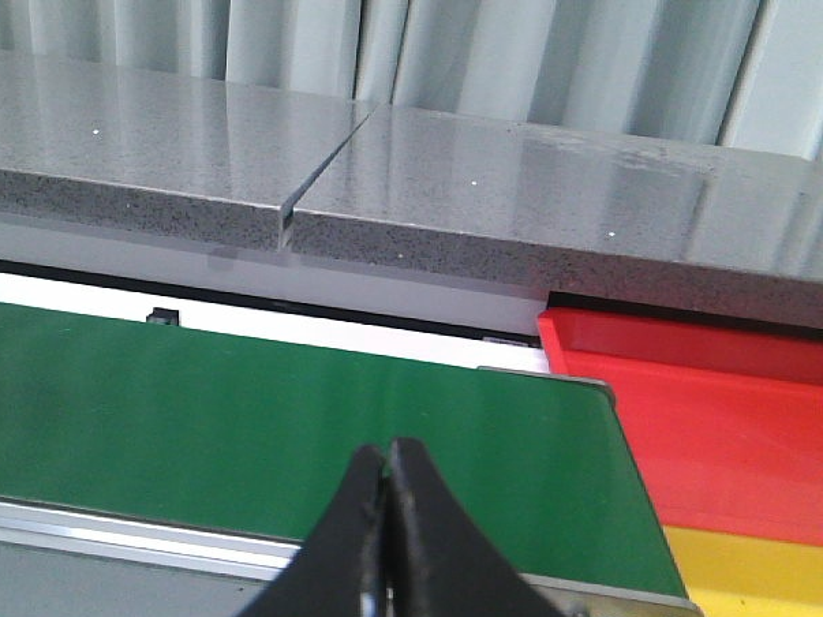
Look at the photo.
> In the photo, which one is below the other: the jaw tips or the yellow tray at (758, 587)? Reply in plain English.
The yellow tray at (758, 587) appears below the jaw tips in the photo.
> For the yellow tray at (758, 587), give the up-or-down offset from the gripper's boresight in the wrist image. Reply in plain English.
In the tool frame, the yellow tray's up/down displacement from the approach line is 0.180 m down.
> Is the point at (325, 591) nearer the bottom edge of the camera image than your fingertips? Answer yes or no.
Yes.
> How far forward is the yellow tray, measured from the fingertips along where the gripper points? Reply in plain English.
Only counting the approach direction, the yellow tray is forward of the fingertip plane by 0.175 m.
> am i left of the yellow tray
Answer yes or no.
yes
